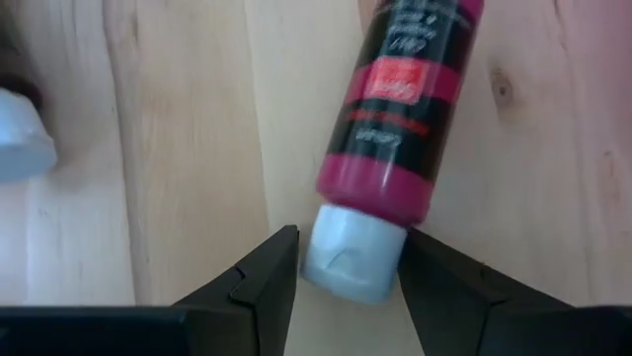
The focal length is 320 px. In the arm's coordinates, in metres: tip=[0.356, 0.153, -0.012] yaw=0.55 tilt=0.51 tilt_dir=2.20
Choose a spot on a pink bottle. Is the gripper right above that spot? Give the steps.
Pink bottle: pixel (405, 129)
Going straight down, the gripper lands at: (348, 236)
Gap right in the image ≈ 0.013 m
Gap up in the image ≈ 0.027 m
Image right, in the arm's axes = (cos(yaw), sin(yaw)) = (cos(0.55), sin(0.55)) = (0.853, 0.523)
Image up, in the arm's axes = (-sin(yaw), cos(yaw)) = (-0.523, 0.853)
Move = gap right * image right + gap up * image up = 0.013 * (0.853, 0.523) + 0.027 * (-0.523, 0.853) = (-0.003, 0.030) m
New position = tip + move = (0.356, 0.153) + (-0.003, 0.030) = (0.353, 0.183) m
Length of the move = sqrt((-0.003)^2 + 0.030^2) = 0.030 m
Lined up (within 0.02 m)? 0.030 >= 0.02, so no
